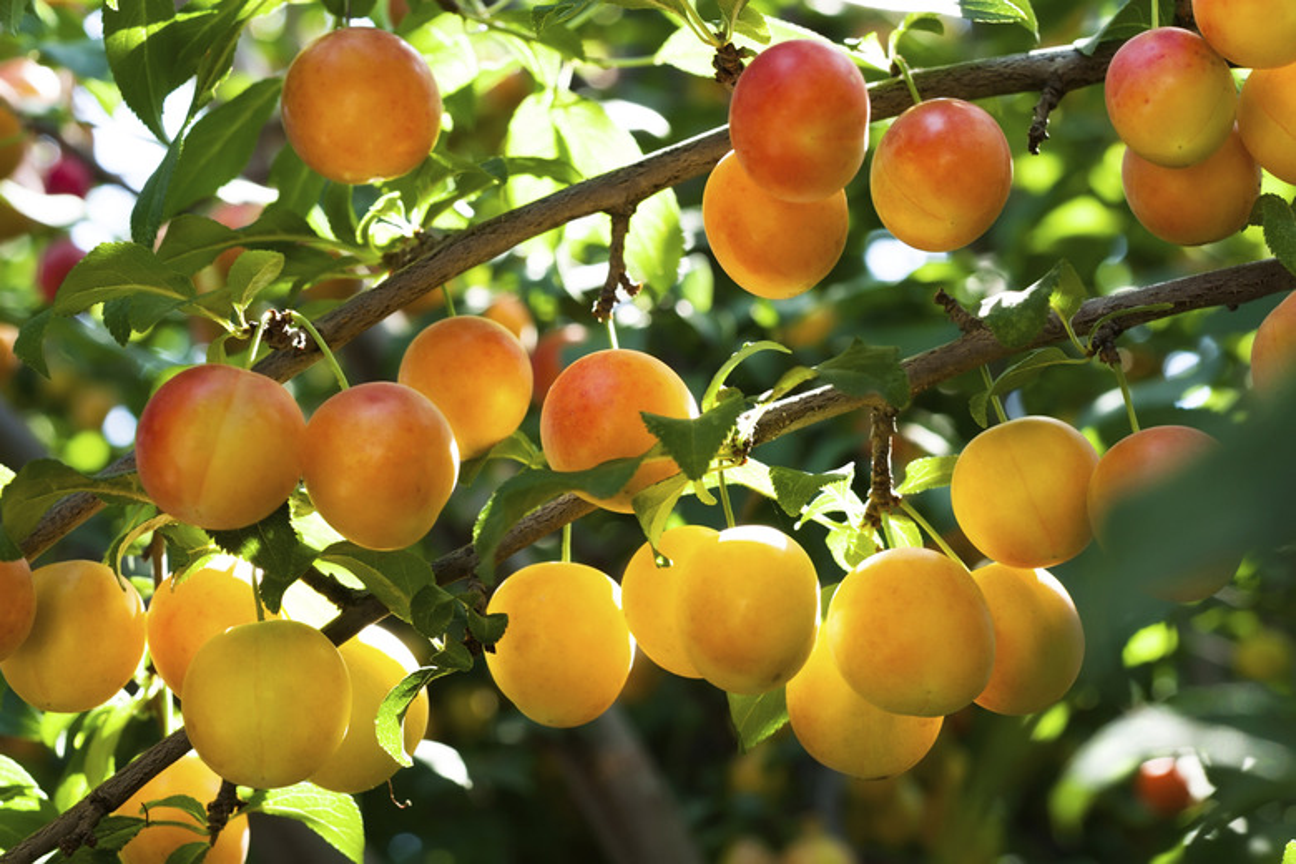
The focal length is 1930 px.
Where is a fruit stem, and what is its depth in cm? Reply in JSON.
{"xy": [323, 348], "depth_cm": 38.6}
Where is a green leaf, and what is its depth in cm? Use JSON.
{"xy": [537, 495], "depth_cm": 34.8}
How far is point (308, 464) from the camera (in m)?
0.368
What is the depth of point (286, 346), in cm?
39.5
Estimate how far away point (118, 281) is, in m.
0.385
